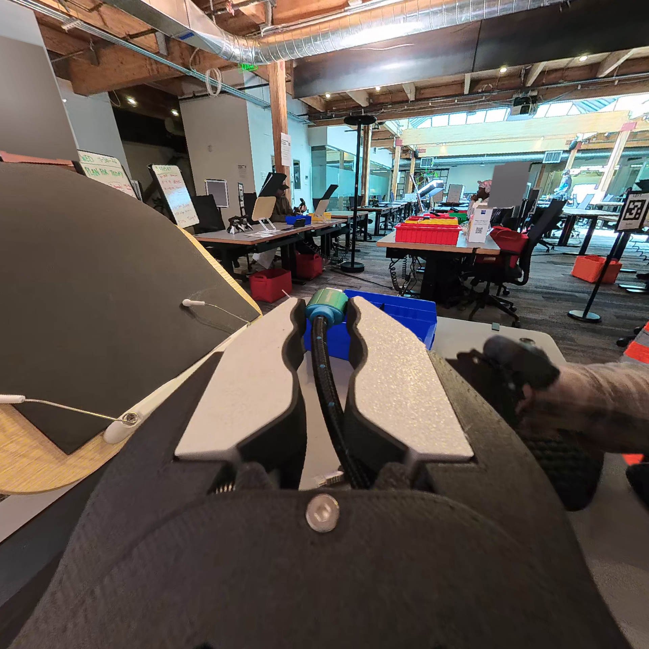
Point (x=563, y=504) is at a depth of thirty-four centimetres.
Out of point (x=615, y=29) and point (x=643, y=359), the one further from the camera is point (x=615, y=29).
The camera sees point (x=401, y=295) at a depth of two hundred ninety centimetres.
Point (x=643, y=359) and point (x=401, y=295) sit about one hundred ninety-two centimetres from each other.
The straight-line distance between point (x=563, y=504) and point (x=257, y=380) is forty-five centimetres.
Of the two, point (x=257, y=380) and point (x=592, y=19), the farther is point (x=592, y=19).
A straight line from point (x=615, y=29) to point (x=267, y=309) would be four hundred forty-six centimetres long.
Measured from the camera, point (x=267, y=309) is two hundred eighty-one centimetres away.
